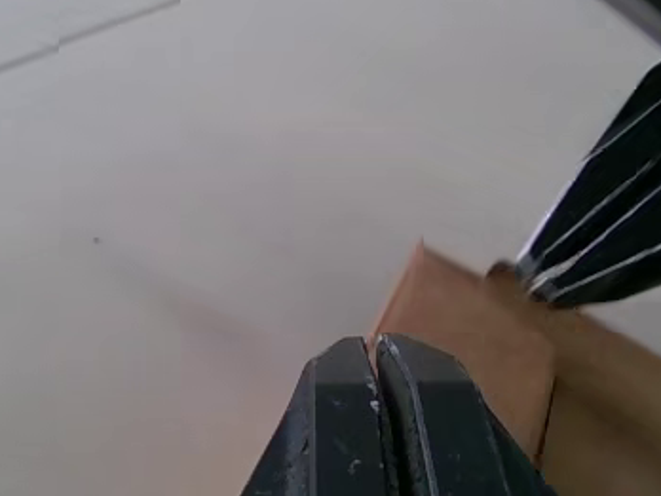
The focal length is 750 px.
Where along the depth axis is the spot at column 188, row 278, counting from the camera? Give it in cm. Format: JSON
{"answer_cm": 21.3}
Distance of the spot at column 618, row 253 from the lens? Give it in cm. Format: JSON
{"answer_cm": 11.3}
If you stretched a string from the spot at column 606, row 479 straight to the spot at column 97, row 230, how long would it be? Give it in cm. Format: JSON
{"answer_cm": 15.4}
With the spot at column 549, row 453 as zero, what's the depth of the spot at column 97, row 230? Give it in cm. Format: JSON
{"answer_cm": 9.8}
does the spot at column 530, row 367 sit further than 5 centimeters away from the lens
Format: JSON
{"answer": true}
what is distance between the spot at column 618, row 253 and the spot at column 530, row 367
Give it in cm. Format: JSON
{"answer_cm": 2.5}
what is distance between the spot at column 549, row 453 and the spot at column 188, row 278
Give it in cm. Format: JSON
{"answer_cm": 12.3}
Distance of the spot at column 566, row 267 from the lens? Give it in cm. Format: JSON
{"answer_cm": 11.5}
